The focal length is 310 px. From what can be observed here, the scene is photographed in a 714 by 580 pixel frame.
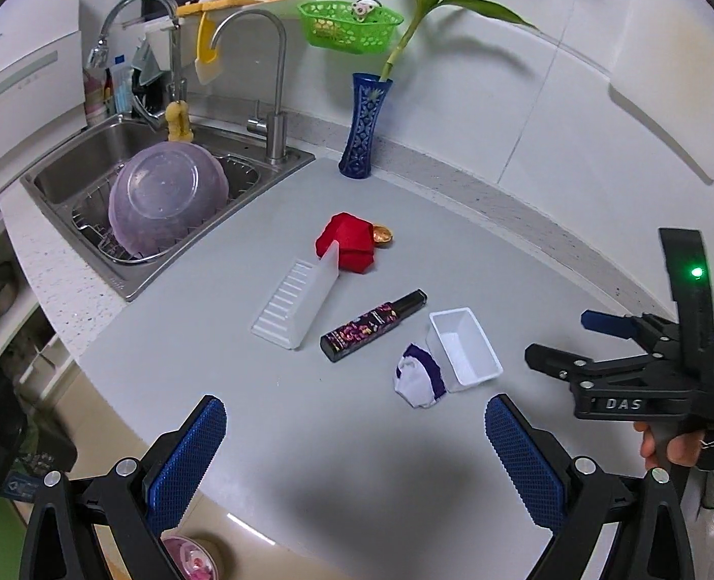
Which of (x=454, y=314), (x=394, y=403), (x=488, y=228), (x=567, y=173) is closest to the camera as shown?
(x=394, y=403)

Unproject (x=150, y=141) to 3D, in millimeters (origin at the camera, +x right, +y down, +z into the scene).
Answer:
(-556, -417, 643)

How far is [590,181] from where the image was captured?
369 mm

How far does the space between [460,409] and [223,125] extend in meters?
0.720

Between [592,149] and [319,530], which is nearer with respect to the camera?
[319,530]

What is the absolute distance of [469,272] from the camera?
15.87 inches

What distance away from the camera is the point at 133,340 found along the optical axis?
257 mm

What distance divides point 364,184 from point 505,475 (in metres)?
0.456

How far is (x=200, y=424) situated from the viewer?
0.084 metres

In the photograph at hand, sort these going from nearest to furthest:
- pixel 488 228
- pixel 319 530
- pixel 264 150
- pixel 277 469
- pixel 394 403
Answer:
pixel 319 530 → pixel 277 469 → pixel 394 403 → pixel 488 228 → pixel 264 150

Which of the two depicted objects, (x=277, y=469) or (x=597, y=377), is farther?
(x=277, y=469)

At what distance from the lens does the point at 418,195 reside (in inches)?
19.90

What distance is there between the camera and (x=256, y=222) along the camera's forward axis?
0.395m

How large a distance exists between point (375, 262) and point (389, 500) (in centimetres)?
26.6

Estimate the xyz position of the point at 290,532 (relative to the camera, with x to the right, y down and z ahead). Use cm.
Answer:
(-5.2, 18.6, 18.3)

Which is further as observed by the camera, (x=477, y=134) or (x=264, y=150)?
(x=264, y=150)

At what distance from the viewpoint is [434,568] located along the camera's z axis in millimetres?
174

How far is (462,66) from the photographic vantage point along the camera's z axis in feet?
1.189

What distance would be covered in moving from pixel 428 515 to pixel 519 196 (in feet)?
1.571

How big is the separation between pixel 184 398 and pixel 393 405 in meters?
0.191

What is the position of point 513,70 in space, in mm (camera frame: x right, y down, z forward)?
(225, -325, 328)

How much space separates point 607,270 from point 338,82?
0.583 meters

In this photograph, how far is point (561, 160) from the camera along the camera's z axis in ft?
1.241
